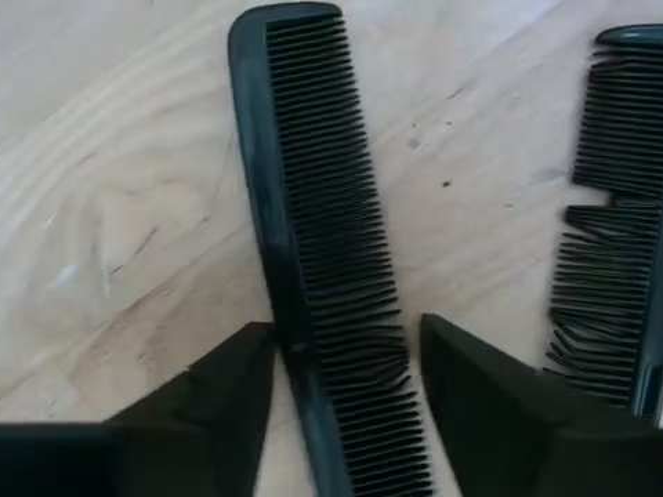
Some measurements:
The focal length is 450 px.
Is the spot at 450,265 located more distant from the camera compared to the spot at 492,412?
yes
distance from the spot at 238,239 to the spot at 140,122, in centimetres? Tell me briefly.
3.2 cm
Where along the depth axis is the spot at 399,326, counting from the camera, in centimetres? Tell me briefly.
I'd estimate 10.0 cm.
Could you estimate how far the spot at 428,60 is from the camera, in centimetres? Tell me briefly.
About 9.3 cm from the camera.
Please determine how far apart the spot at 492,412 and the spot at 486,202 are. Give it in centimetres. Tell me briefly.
About 4.4 cm.
